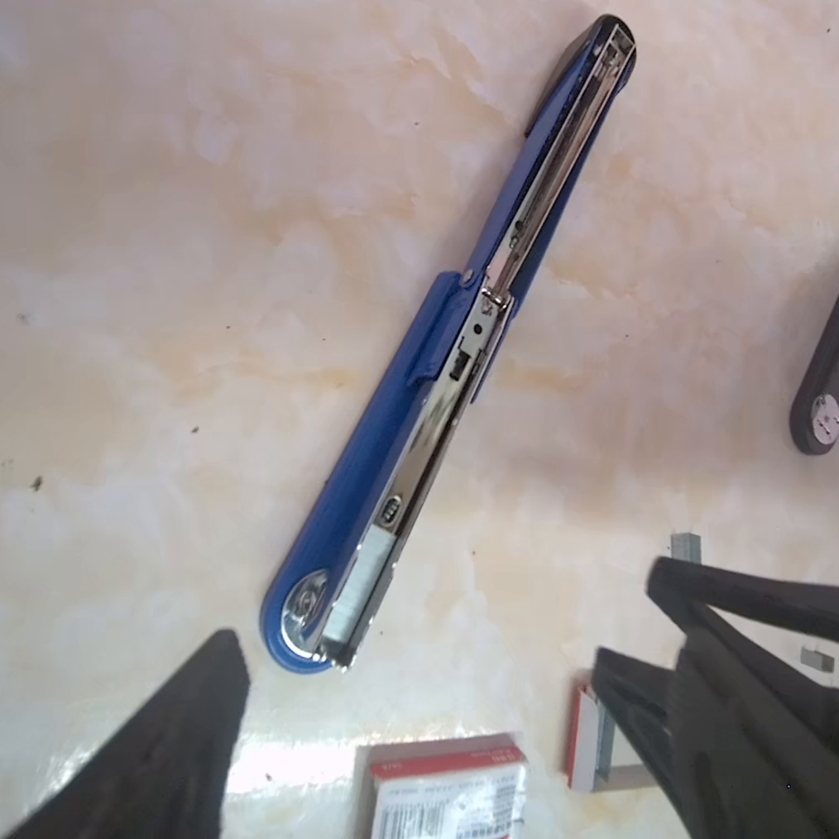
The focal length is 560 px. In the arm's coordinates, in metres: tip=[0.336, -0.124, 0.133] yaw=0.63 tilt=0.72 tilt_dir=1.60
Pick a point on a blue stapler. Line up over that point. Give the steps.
Blue stapler: pixel (336, 575)
Spot straight below the gripper: (299, 528)
Offset right in the image ≈ 0.008 m
Offset up in the image ≈ -0.012 m
Image right, in the arm's axes = (cos(yaw), sin(yaw)) = (cos(0.63), sin(0.63)) = (0.808, 0.589)
Image up, in the arm's axes = (-sin(yaw), cos(yaw)) = (-0.589, 0.808)
Move = offset right × image right + offset up × image up = 0.008 × (0.808, 0.589) + (-0.012) × (-0.589, 0.808) = (0.014, -0.005) m
New position = tip + move = (0.336, -0.124) + (0.014, -0.005) = (0.350, -0.129) m
Length of the move = √(0.014² + (-0.005)²) = 0.015 m
Already lined up (within 0.02 m)? 0.015 < 0.02, so yes
